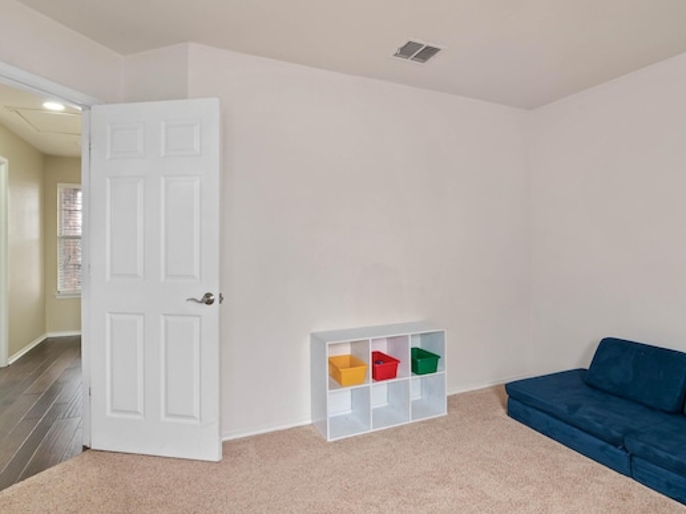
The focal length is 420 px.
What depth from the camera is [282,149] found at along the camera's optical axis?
9.67 ft

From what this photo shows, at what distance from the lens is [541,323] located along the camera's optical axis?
387 centimetres

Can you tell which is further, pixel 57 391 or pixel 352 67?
pixel 57 391

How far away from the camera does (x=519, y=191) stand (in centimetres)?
390

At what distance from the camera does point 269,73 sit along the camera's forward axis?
9.47 feet

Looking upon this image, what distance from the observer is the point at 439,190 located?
3.53 metres

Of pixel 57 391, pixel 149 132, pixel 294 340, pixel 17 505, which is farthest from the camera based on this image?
pixel 57 391

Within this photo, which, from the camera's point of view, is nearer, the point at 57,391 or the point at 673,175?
the point at 673,175

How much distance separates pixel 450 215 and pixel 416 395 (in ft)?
4.99

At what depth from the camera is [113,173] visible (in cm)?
259

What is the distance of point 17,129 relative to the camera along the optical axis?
4.58 meters

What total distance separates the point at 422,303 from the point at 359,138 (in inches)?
56.4

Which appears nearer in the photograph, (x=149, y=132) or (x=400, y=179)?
(x=149, y=132)

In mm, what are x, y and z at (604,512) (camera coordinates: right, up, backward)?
(1264, -1232, -2027)

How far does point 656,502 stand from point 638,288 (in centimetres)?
153

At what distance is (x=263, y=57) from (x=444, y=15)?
1237mm

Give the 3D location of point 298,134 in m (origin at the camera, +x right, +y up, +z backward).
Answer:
(-0.32, 0.88, -2.99)

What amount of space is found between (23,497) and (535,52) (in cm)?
392

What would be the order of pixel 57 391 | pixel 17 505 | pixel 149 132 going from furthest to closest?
pixel 57 391
pixel 149 132
pixel 17 505

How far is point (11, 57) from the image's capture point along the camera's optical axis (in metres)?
2.21

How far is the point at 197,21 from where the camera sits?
2.41 metres

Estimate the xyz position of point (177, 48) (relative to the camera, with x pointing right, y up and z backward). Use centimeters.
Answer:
(-106, 134, -269)

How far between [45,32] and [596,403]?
3996 millimetres
